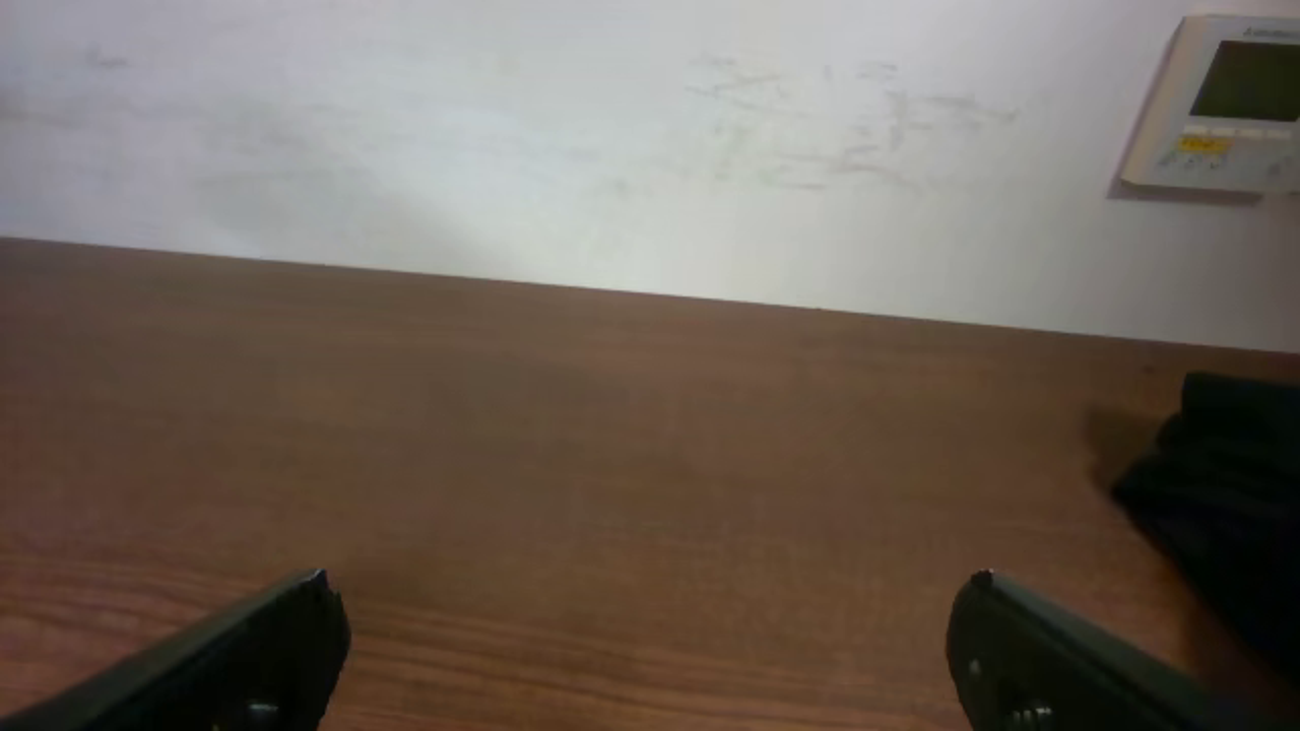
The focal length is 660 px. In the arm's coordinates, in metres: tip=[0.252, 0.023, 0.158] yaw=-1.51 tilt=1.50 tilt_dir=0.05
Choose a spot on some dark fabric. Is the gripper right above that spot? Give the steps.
Dark fabric: pixel (1207, 494)
Going straight down, the gripper lands: below the image
Gap right in the image ~ 0.314 m
Gap up in the image ~ 0.211 m
Image right, in the arm's axes = (cos(yaw), sin(yaw)) = (cos(-1.51), sin(-1.51)) = (0.061, -0.998)
Image up, in the arm's axes = (-sin(yaw), cos(yaw)) = (0.998, 0.061)
Move = gap right * image right + gap up * image up = 0.314 * (0.061, -0.998) + 0.211 * (0.998, 0.061) = (0.230, -0.301) m
New position = tip + move = (0.252, 0.023) + (0.230, -0.301) = (0.482, -0.278) m
Length of the move = sqrt(0.230**2 + (-0.301)**2) = 0.379 m
Lined up (within 0.02 m)? 0.379 >= 0.02, so no
